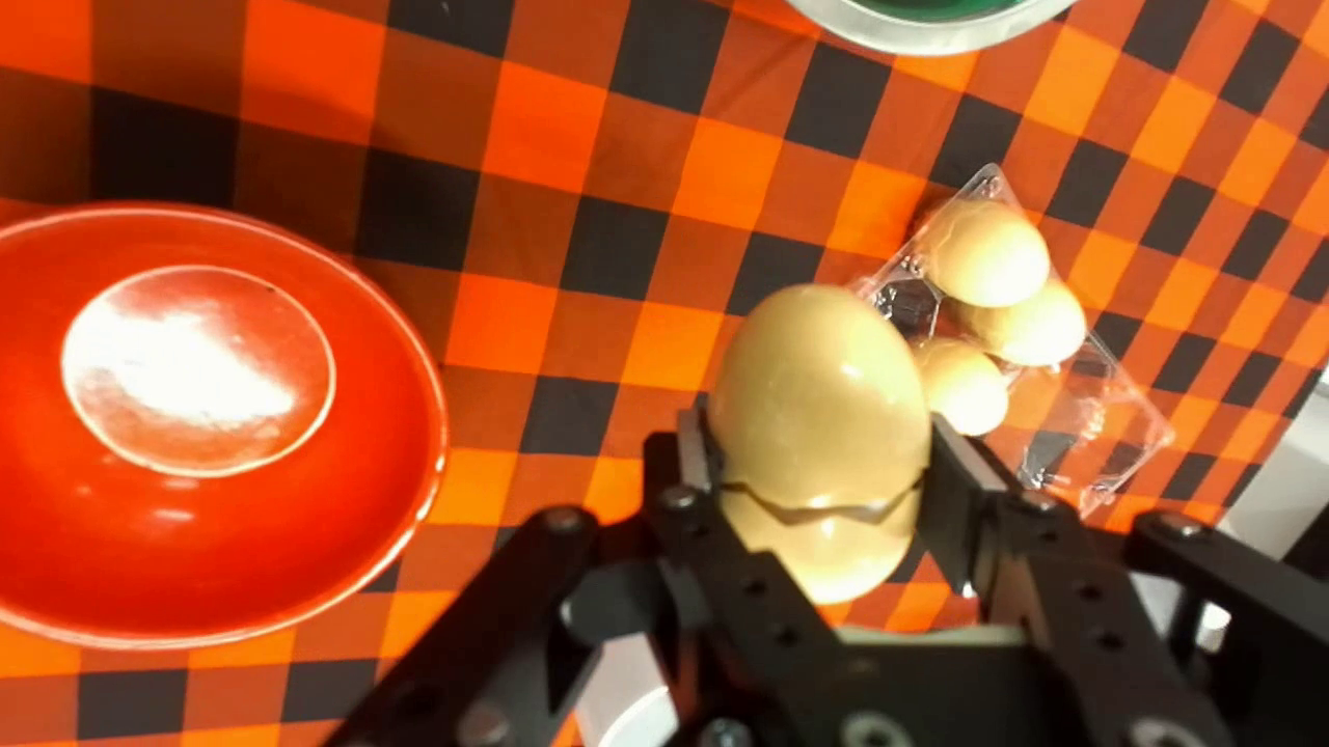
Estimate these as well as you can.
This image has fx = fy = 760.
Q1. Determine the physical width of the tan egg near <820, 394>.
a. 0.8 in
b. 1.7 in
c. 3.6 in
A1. b. 1.7 in

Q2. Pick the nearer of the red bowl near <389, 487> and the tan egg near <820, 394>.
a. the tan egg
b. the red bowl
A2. a. the tan egg

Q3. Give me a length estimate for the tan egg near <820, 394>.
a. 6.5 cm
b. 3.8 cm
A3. a. 6.5 cm

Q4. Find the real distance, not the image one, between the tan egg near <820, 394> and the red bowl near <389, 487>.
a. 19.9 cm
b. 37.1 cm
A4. a. 19.9 cm

